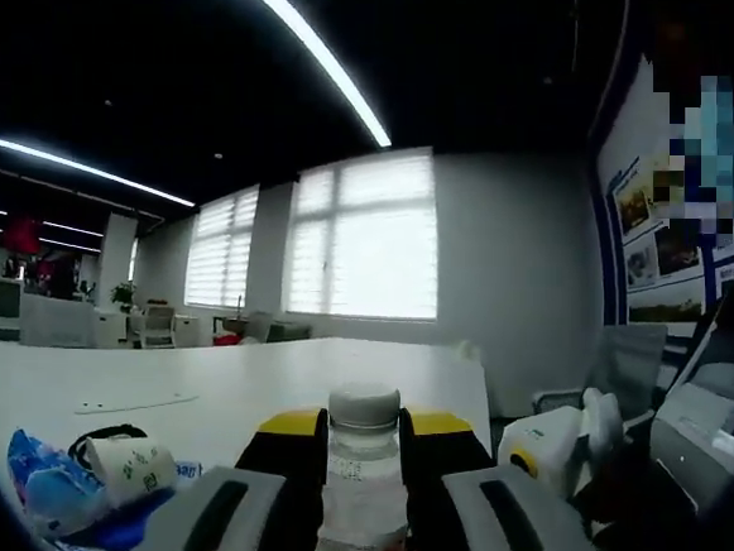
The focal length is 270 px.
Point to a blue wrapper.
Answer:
(47, 494)

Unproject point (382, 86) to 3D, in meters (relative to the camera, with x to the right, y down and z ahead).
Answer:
(0.129, -1.682, 1.950)

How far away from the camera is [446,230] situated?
2397mm

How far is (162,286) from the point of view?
428.7 cm

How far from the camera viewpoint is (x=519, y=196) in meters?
2.14

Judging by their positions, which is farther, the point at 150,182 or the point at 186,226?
the point at 186,226

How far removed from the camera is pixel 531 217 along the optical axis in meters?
2.07

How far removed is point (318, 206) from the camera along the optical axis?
305.8 centimetres

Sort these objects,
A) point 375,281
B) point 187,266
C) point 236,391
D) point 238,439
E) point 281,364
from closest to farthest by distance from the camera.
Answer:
point 238,439
point 236,391
point 281,364
point 375,281
point 187,266

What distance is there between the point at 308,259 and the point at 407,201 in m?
1.26

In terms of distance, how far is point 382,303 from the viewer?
2543 mm

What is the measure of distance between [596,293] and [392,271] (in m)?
1.98

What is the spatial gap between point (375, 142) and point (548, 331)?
2.52 metres

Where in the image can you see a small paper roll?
(121,461)

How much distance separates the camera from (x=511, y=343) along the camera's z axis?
1986mm

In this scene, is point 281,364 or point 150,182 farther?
point 150,182

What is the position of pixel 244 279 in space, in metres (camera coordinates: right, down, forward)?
(-1.653, 0.051, 3.354)

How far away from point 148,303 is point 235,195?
222.5 centimetres

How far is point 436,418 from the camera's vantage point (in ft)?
0.29
